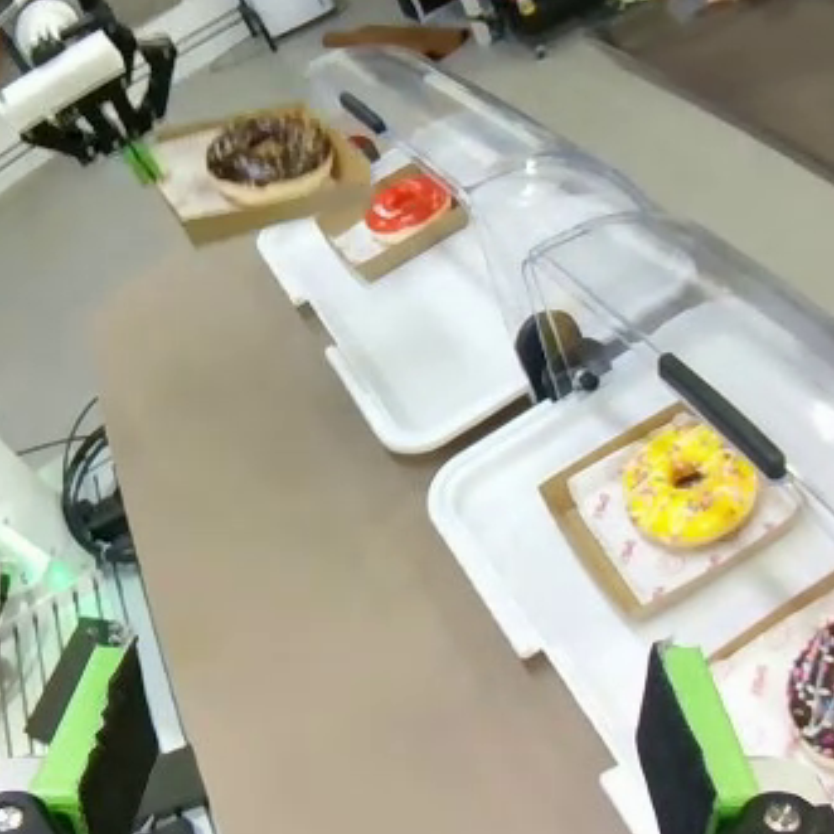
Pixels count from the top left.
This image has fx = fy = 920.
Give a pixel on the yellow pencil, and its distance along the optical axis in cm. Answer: I can't answer that: there isn't a yellow pencil in the photo.
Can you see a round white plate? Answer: nope
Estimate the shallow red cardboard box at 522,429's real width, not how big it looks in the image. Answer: There isn't a shallow red cardboard box in this view.
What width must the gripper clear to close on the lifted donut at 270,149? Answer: The lifted donut at 270,149 is approximately 9.0 centimetres in width.
